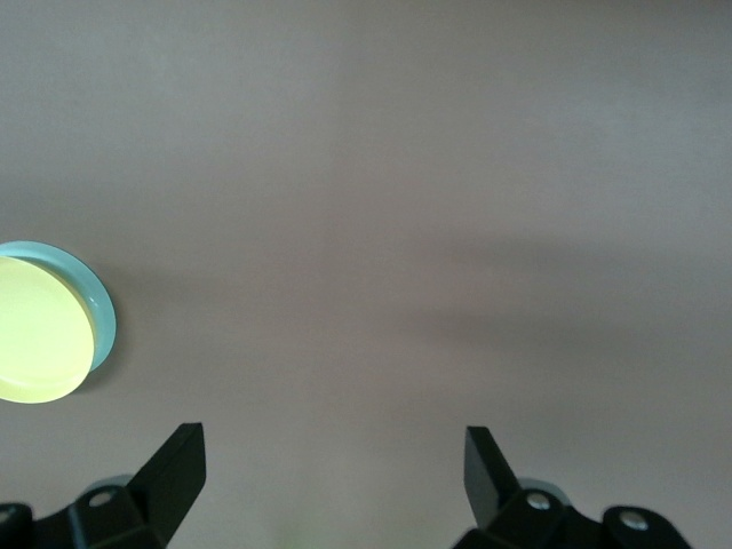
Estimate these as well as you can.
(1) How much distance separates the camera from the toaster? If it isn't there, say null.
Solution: null
(2) Check whether the camera can see a yellow plate. (Y/N)
Solution: Y.
(3) Estimate depth: the point at x=598, y=493.
Solution: About 590 mm.
(4) How far does the point at x=586, y=320 lie from the point of view of this shot?
Solution: Looks like 532 mm.
